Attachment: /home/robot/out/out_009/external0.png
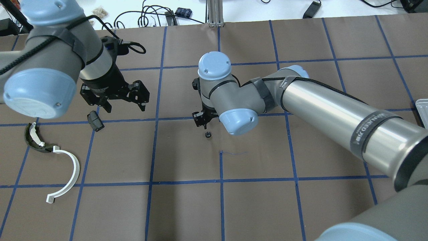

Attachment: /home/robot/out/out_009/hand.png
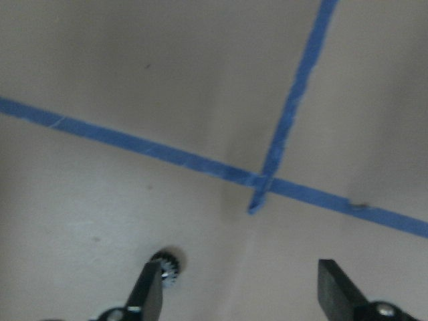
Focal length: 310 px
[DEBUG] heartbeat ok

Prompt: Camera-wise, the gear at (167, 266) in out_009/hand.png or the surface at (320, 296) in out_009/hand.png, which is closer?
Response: the surface at (320, 296) in out_009/hand.png

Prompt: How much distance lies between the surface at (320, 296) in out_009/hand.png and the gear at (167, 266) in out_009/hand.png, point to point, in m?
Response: 0.101 m

